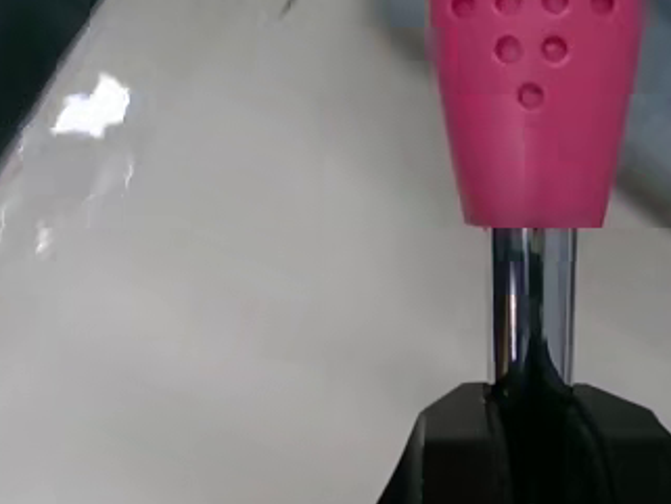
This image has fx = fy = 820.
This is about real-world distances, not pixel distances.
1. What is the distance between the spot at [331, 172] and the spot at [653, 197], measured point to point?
about 0.064 metres
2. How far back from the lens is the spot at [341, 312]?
about 0.163 metres
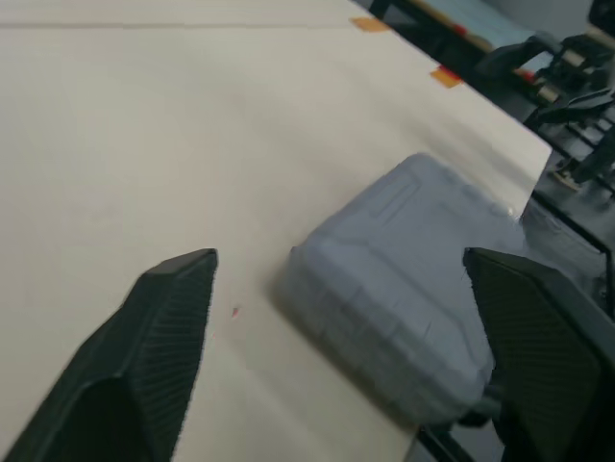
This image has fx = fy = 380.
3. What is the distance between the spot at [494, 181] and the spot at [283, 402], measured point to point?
about 0.396 metres
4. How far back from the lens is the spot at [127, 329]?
about 0.062 metres
